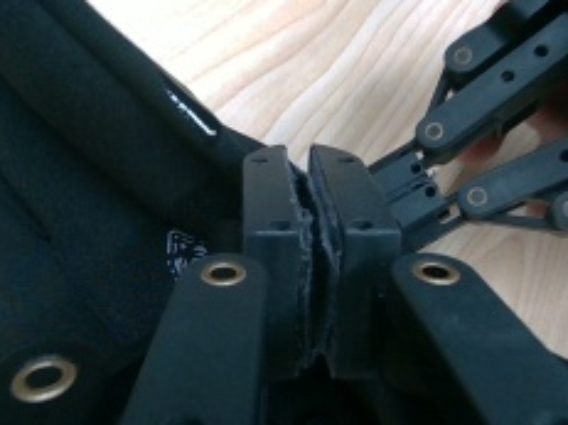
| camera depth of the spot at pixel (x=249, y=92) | 20 cm |
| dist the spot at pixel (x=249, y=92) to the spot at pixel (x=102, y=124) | 8 cm |
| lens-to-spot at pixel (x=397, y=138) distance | 22 cm |
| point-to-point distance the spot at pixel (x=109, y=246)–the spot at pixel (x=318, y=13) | 15 cm |
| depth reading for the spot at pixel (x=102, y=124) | 13 cm |
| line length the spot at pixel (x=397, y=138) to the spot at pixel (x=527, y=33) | 8 cm |
